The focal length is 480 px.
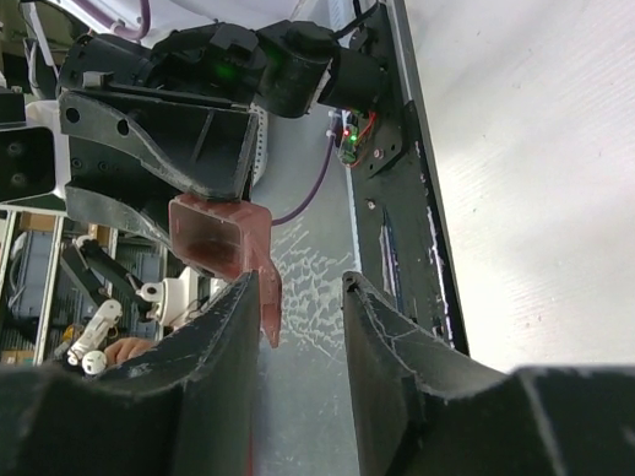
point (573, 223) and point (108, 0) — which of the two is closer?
point (573, 223)

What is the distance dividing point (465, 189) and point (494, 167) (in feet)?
0.109

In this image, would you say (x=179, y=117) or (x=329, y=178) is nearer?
(x=179, y=117)

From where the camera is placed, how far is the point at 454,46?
42.1 centimetres

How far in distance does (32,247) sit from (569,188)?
436.8 centimetres

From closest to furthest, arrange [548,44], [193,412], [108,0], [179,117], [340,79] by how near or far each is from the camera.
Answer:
[193,412] < [179,117] < [548,44] < [108,0] < [340,79]

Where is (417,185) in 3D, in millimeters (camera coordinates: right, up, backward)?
(92, 48, -444)

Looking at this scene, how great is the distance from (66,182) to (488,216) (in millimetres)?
291

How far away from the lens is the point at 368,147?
51.7 centimetres

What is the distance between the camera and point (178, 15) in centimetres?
43.0

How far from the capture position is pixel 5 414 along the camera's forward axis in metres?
0.032

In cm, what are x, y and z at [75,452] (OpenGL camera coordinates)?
(-1.9, -1.7, -3.8)

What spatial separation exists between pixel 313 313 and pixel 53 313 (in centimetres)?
379.6

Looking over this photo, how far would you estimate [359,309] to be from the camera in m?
0.111

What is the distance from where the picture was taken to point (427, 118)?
1.470ft

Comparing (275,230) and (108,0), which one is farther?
(275,230)

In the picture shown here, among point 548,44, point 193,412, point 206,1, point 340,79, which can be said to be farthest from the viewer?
point 206,1

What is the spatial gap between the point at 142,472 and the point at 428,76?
454mm

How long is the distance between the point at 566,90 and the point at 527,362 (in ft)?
0.598

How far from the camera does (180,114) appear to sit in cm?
23.9

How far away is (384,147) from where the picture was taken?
48.6 cm

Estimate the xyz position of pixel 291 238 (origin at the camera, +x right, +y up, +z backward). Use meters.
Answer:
(-0.038, -0.001, -0.694)

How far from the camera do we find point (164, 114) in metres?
0.239
